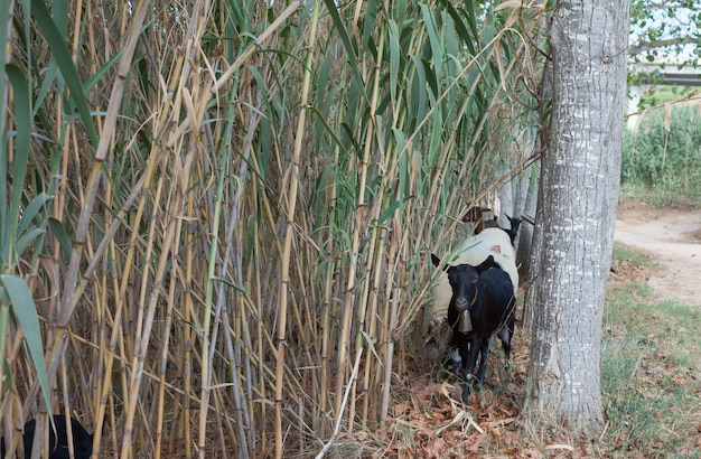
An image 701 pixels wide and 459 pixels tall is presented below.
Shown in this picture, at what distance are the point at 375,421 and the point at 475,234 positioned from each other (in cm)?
226

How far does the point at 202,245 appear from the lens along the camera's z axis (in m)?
2.71

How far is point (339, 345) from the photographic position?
2.76 metres

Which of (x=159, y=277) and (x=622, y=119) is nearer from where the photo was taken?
(x=159, y=277)

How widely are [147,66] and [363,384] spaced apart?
1473 millimetres

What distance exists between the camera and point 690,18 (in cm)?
809

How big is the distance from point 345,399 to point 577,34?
1.73 metres

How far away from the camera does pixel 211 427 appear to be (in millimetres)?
3305

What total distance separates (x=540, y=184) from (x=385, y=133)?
37.1 inches

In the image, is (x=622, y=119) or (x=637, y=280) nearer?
(x=622, y=119)

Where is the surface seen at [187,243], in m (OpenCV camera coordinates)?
(-0.51, 0.04, 2.37)

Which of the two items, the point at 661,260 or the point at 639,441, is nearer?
the point at 639,441

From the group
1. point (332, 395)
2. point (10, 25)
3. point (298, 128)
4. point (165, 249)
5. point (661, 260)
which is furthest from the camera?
point (661, 260)

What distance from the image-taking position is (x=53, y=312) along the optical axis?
1873mm

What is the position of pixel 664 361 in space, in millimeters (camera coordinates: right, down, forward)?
(1898, 795, 4590)

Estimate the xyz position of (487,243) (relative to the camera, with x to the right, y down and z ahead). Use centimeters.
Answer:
(80, 8, 441)

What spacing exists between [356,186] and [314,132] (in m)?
0.28

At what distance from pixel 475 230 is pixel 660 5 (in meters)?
4.44

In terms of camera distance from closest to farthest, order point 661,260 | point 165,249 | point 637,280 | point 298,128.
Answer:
point 165,249 → point 298,128 → point 637,280 → point 661,260

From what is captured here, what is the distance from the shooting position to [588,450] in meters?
3.04

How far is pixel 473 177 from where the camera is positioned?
3.84 m

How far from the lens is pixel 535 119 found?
5.48 meters

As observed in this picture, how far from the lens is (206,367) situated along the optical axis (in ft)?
7.57
